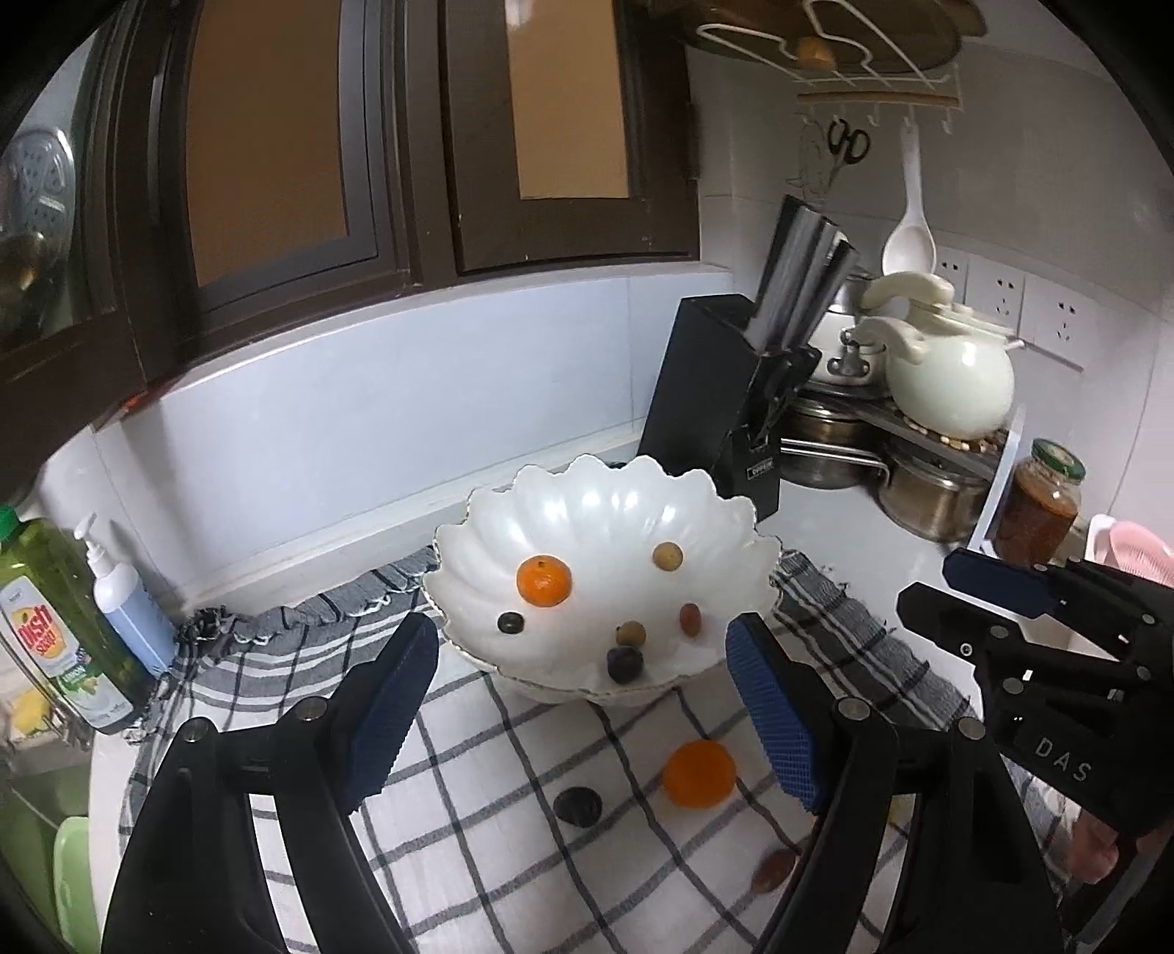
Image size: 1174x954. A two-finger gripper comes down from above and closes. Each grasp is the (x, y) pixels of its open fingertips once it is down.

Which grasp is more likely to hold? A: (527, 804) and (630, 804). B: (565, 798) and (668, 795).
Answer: A

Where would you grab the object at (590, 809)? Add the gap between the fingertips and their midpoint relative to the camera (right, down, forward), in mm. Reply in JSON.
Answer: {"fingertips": [[538, 819], [618, 802]], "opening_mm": 51, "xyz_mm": [-2, 193, 230]}

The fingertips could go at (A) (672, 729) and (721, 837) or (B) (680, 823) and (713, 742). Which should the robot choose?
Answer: B

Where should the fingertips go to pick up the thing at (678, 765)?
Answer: [[653, 787], [739, 774]]

